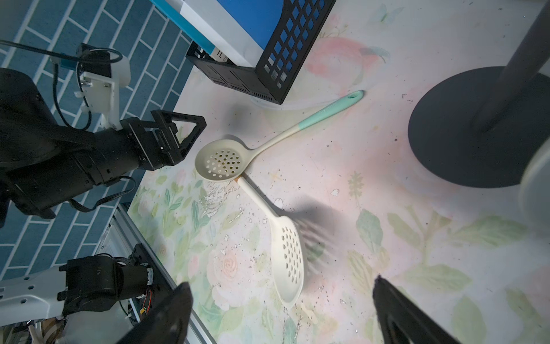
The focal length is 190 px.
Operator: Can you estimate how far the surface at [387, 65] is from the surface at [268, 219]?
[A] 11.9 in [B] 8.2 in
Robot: [A] 11.9 in
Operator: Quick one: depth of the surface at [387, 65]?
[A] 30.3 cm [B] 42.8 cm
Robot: [A] 30.3 cm
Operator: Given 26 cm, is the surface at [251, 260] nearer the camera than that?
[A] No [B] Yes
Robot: [A] No
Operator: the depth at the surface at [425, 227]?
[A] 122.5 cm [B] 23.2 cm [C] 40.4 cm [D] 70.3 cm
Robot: [B] 23.2 cm
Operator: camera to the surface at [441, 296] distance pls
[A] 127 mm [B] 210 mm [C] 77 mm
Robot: [B] 210 mm
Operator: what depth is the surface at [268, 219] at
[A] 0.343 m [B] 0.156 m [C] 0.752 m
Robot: [A] 0.343 m
